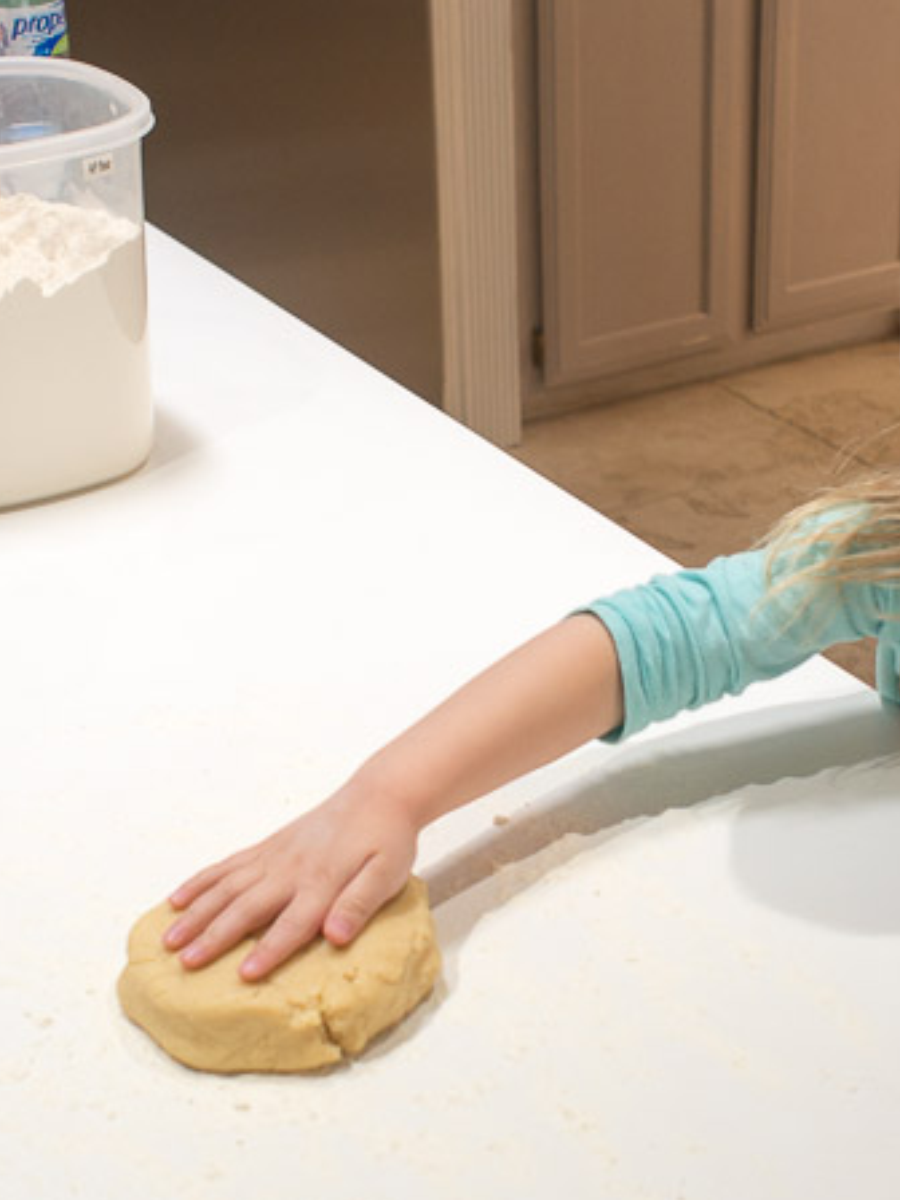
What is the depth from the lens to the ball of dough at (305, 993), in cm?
77.3
